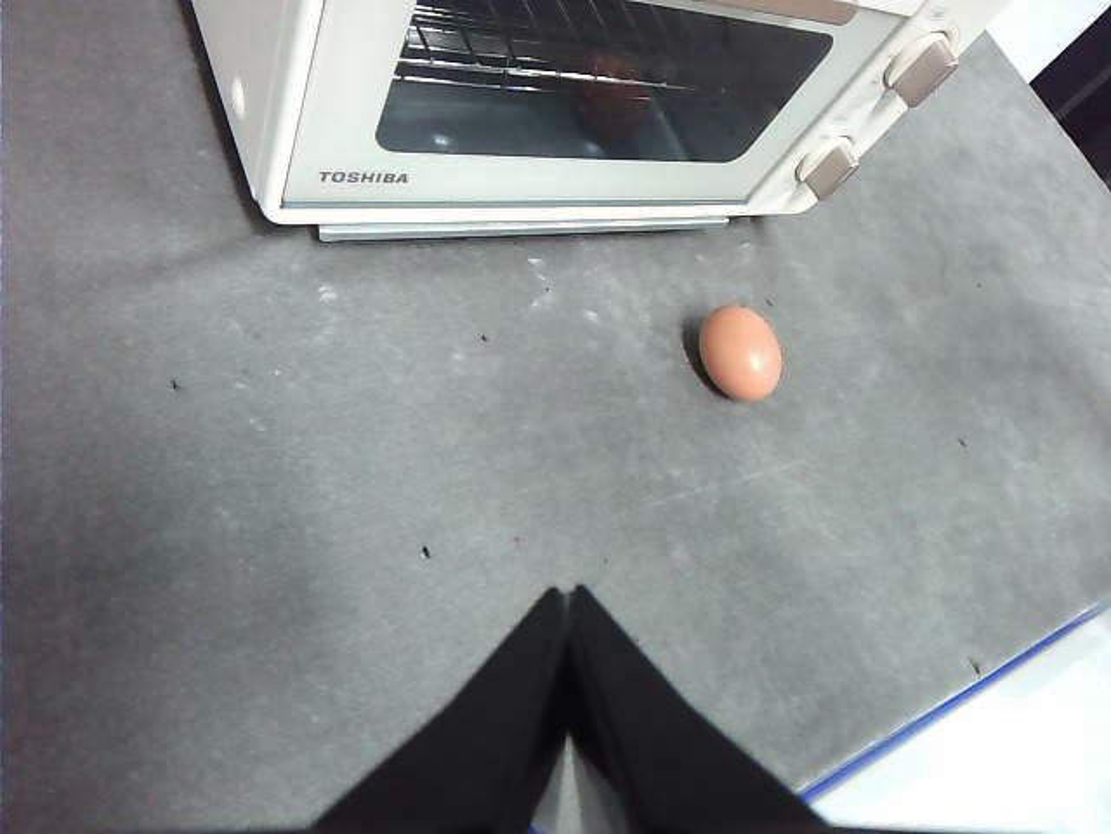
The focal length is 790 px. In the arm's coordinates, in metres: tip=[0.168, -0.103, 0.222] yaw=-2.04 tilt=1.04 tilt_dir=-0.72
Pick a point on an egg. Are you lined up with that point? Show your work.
Egg: at (738, 346)
Spot straight below the gripper: (345, 825)
Offset right in the picture ≈ 0.176 m
Offset up in the picture ≈ 0.251 m
Picture right, in the arm's axes = (cos(yaw), sin(yaw)) = (cos(-2.04), sin(-2.04)) = (-0.452, -0.892)
Picture up, in the arm's axes = (-sin(yaw), cos(yaw)) = (0.892, -0.452)
Move = offset right · picture right + offset up · picture up = 0.176 · (-0.452, -0.892) + 0.251 · (0.892, -0.452) = (0.144, -0.270) m
Goal = tip + move = (0.168, -0.103) + (0.144, -0.270) = (0.312, -0.373) m
Distance to move = √(0.144² + (-0.270)²) = 0.306 m
Lined up (within 0.02 m)? 0.306 ≥ 0.02, so no
